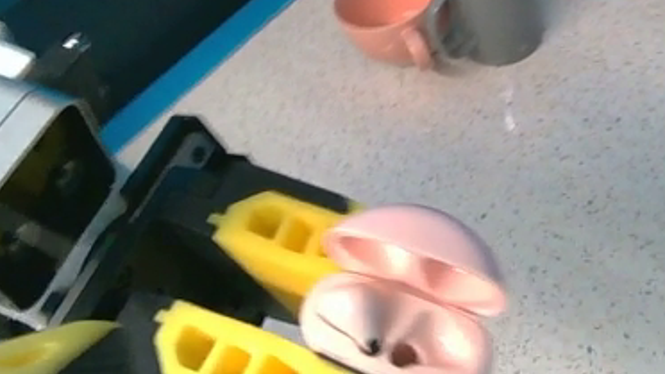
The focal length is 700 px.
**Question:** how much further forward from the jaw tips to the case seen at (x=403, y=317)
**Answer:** Approximately 2.4 in.

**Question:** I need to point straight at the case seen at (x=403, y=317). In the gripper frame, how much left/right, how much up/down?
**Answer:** 0.1 in left and 2.1 in down.

